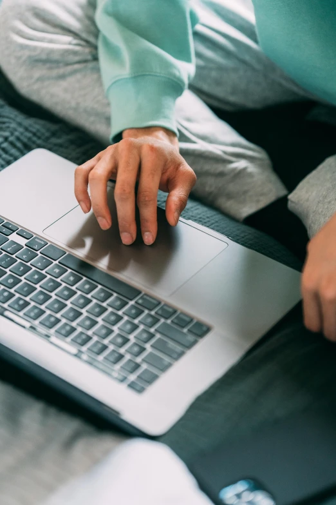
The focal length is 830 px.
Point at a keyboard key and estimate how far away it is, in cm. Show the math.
Location: (100, 277)
Edges: (62, 258), (138, 295)
Size in the image = sqrt((138 - 62)^2 + (295 - 258)^2) = 85 px
True size: about 8.6 cm
Distance = focal length * true size / size in the image = 830 * 8.6 / 85 = 84.0 cm
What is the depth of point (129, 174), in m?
0.890
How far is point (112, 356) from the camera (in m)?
0.768
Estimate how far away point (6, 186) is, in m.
0.945
